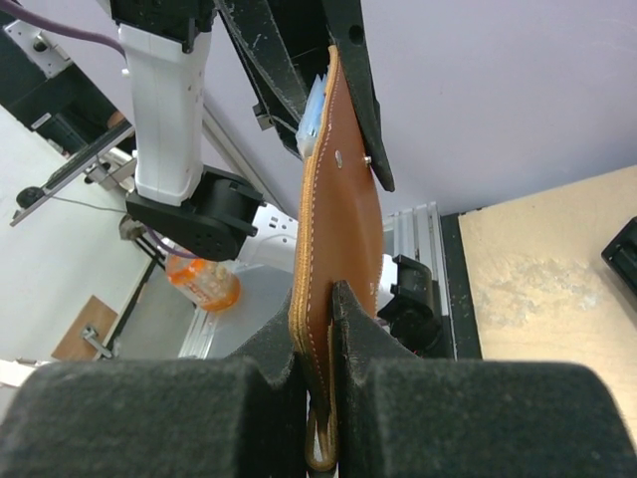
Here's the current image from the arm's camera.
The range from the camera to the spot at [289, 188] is 79.5 centimeters.
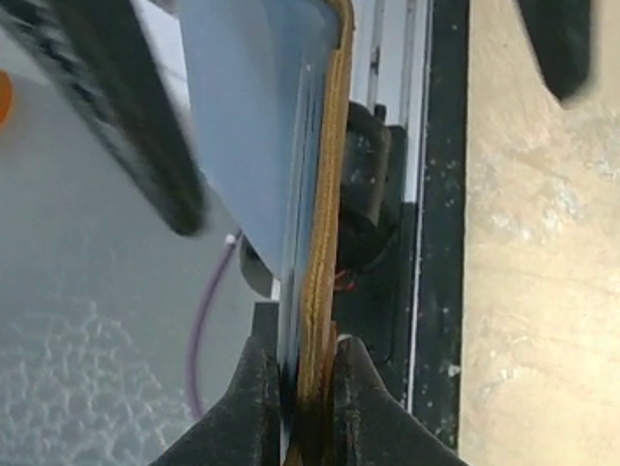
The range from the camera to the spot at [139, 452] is 54.2 centimeters.
